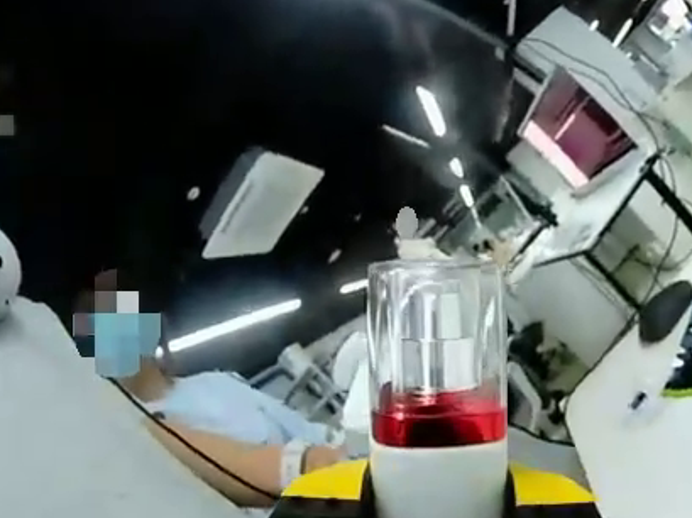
How far into the scene is the point at (691, 498), counting from the camera, in meters? Format: JSON
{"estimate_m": 0.11}
How far into the scene is the point at (422, 429), counting from the camera, in meters? Format: JSON
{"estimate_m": 0.07}
How far into the scene is the point at (259, 26), counting from the camera, in meters? Format: JSON
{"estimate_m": 1.77}
How far into the scene is the point at (559, 29), counting from the camera, in meters? Format: JSON
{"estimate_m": 3.24}
How far into the scene is the point at (626, 474), counting from the camera, in meters? Format: JSON
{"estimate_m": 0.19}
